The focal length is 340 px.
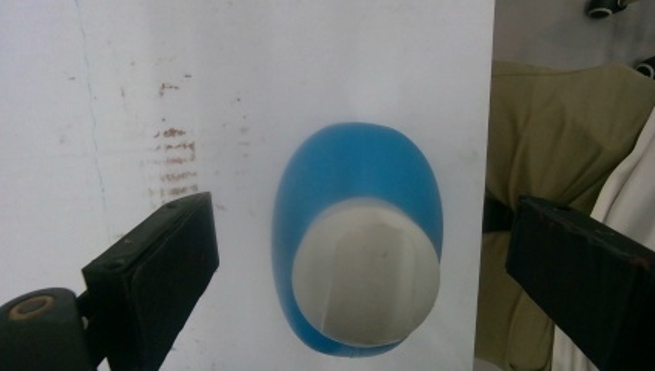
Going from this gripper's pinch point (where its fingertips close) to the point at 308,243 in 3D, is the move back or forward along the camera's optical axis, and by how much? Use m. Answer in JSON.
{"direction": "back", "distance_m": 0.041}

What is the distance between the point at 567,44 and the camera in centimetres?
90.2

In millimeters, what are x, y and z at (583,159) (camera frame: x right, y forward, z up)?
(261, 340, 27)

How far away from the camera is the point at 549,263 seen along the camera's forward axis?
81 millimetres

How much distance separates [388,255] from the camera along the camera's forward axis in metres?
0.063

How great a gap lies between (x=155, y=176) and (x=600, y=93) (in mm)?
424

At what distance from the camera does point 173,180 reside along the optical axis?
0.817 ft

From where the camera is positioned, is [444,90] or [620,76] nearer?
[444,90]

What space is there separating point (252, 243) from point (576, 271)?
0.218m

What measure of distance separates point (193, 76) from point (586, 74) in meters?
0.385

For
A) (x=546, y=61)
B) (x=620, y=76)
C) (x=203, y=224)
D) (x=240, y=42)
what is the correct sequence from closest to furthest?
(x=203, y=224)
(x=240, y=42)
(x=620, y=76)
(x=546, y=61)

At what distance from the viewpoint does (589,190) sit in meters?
0.346

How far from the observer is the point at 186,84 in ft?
0.783

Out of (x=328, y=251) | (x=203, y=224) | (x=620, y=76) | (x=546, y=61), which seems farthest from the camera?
(x=546, y=61)

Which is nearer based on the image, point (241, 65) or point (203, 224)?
point (203, 224)

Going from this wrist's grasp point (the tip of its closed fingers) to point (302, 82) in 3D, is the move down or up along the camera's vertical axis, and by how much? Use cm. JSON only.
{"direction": "up", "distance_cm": 8.3}

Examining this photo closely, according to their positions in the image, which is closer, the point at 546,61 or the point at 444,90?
the point at 444,90

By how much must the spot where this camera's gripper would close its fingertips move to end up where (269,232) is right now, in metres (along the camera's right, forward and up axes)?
(-0.054, 0.143, -0.028)

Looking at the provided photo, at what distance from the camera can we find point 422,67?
0.815ft

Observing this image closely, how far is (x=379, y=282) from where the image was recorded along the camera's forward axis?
0.214 feet

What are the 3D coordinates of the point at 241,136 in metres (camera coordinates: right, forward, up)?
(-0.063, 0.245, 0.036)

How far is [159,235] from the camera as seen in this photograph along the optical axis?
72mm

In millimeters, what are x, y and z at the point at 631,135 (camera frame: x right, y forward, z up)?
(293, 322, 50)

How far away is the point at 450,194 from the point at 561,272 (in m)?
0.185

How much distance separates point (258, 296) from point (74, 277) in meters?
0.145

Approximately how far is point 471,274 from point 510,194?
7.38 inches

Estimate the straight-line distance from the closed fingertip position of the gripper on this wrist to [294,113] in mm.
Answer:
150
